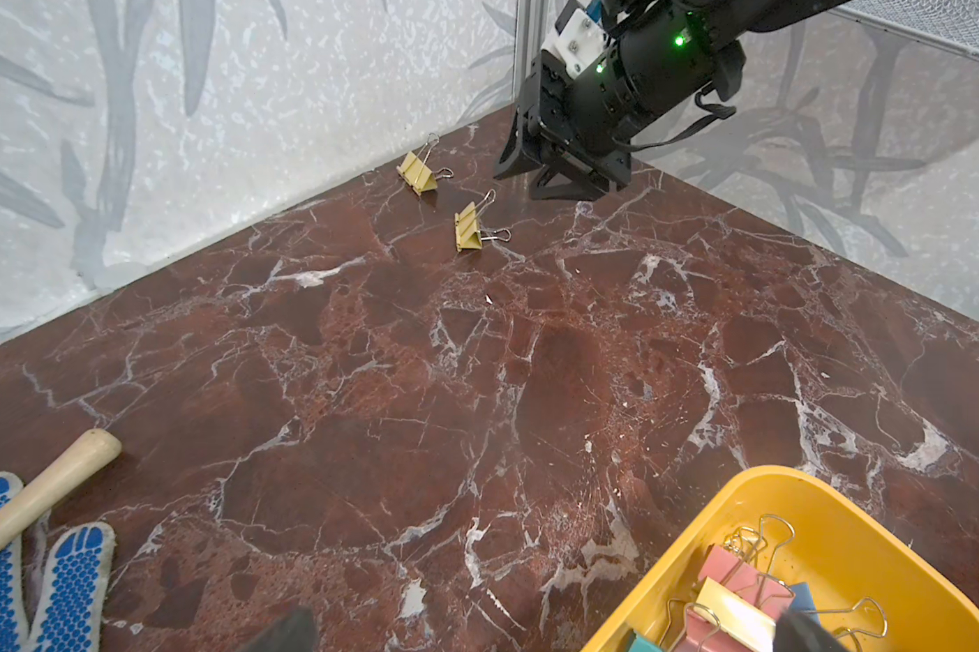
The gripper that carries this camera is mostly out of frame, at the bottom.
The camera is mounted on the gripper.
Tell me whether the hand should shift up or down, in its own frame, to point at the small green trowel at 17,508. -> down
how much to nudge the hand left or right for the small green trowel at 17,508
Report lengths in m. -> 0.303 metres to the left
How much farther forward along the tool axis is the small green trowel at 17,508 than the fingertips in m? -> 0.148 metres
